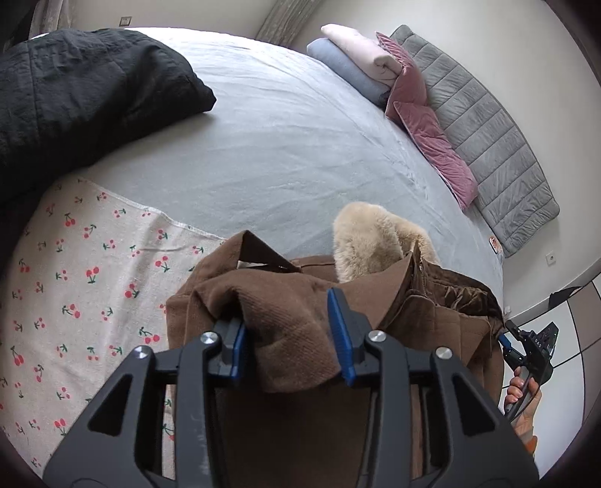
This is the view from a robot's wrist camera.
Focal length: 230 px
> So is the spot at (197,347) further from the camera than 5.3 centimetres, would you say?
Yes
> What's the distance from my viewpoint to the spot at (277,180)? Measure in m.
0.319 metres
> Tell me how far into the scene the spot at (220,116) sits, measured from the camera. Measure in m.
0.337 metres
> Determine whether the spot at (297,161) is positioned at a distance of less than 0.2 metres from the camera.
No
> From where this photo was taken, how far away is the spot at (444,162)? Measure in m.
0.921 metres
